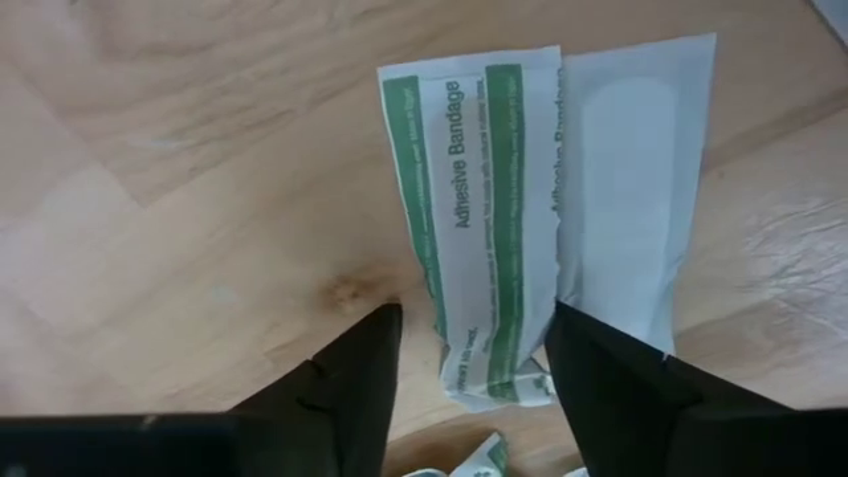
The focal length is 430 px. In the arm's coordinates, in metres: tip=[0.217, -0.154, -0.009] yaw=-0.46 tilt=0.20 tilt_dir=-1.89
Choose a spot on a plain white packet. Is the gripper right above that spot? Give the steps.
Plain white packet: at (630, 199)
Spot straight below the gripper: (467, 317)
Error right in the image: about 0.032 m
Error up in the image: about 0.035 m
Image right, in the arm's axes = (cos(yaw), sin(yaw)) = (cos(-0.46), sin(-0.46)) = (0.896, -0.444)
Image up, in the arm's axes = (-sin(yaw), cos(yaw)) = (0.444, 0.896)
Move = error right * image right + error up * image up = 0.032 * (0.896, -0.444) + 0.035 * (0.444, 0.896) = (0.044, 0.017) m
Target = tip + move = (0.217, -0.154) + (0.044, 0.017) = (0.261, -0.137) m
Distance to move = sqrt(0.044^2 + 0.017^2) = 0.047 m
Lined up (within 0.02 m)? 0.047 >= 0.02, so no
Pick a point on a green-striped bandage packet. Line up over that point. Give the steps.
Green-striped bandage packet: at (471, 225)
Spot straight below the gripper: (467, 317)
Error right in the image: about -0.001 m
Error up in the image: about 0.031 m
Image right, in the arm's axes = (cos(yaw), sin(yaw)) = (cos(-0.46), sin(-0.46)) = (0.896, -0.444)
Image up, in the arm's axes = (-sin(yaw), cos(yaw)) = (0.444, 0.896)
Move = error right * image right + error up * image up = -0.001 * (0.896, -0.444) + 0.031 * (0.444, 0.896) = (0.013, 0.028) m
Target = tip + move = (0.217, -0.154) + (0.013, 0.028) = (0.230, -0.126) m
Distance to move = sqrt(0.013^2 + 0.028^2) = 0.031 m
Lined up to begin with (within 0.02 m)? 0.031 >= 0.02, so no
